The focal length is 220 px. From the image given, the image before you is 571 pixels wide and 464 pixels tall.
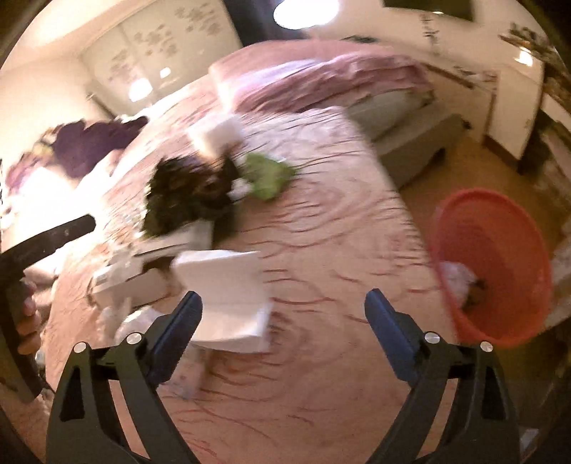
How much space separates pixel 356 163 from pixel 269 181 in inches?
3.70

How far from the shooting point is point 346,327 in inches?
5.36

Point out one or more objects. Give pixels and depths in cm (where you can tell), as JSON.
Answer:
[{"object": "white folded paper", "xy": [228, 296], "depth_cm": 14.8}, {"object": "green wrapper", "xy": [268, 174], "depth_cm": 21.8}, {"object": "red basket", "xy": [499, 264]}]

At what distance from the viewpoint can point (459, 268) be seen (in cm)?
25.1

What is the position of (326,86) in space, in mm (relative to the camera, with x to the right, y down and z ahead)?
(138, -473, 573)

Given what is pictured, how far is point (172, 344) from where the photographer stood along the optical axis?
0.245 feet

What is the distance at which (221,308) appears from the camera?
0.483 feet

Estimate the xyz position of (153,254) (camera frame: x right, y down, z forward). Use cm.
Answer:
(-12.8, 1.9, 19.0)

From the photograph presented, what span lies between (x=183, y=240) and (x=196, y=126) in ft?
0.663

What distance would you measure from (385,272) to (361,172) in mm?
109

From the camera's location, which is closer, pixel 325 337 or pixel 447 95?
pixel 325 337

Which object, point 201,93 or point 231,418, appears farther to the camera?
point 201,93

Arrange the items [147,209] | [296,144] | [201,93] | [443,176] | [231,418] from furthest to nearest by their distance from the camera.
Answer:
[201,93], [443,176], [296,144], [147,209], [231,418]

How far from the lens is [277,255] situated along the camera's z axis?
0.597ft

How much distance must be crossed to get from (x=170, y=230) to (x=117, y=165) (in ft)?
3.843

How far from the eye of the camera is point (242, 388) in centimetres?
12.7

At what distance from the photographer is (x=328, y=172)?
21.9 centimetres

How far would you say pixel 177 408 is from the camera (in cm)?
12.3
